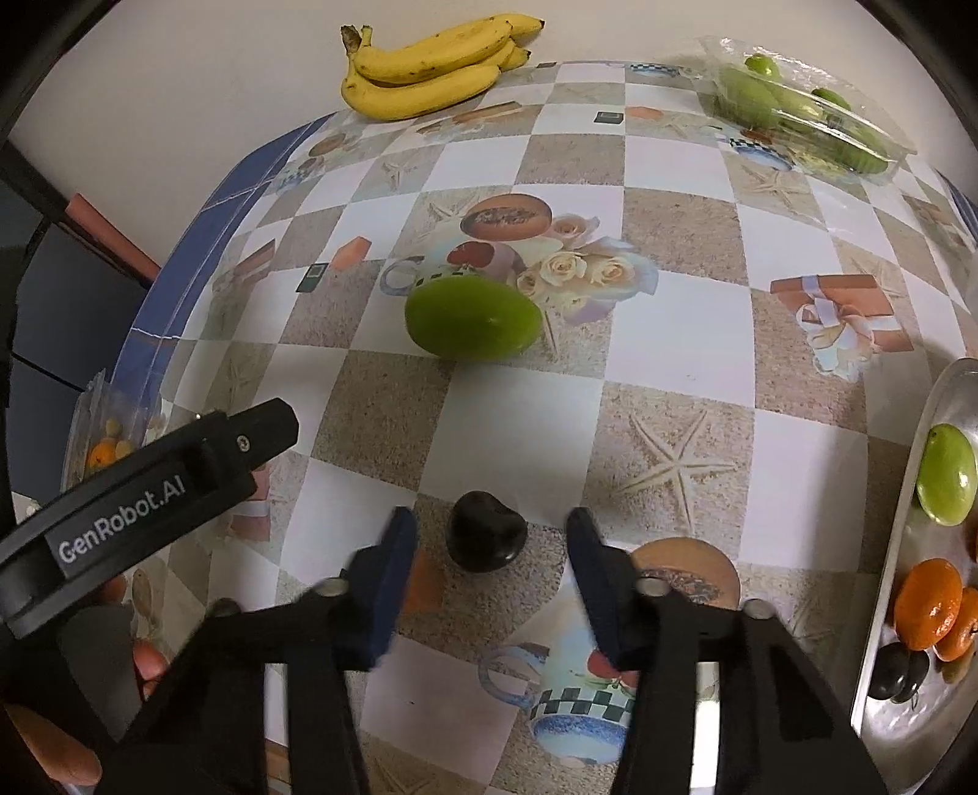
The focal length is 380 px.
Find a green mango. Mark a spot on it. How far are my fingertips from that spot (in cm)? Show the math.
Where the fingertips would meet: at (490, 524), depth ≈ 12.9 cm
Green mango: at (466, 318), depth ≈ 14.2 cm
Forward = object depth - fingertip depth = 14.2 - 12.9 = 1.3 cm
Right of the fingertips ≈ -0.9 cm
Down from the fingertips ≈ -7.6 cm
Total distance = √(forward² + right² + down²) = √(1.3² + (-0.9)² + (-7.6)²) = 7.8 cm
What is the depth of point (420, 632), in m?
0.136
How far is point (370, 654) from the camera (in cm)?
6.3
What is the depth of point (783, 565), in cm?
10.4
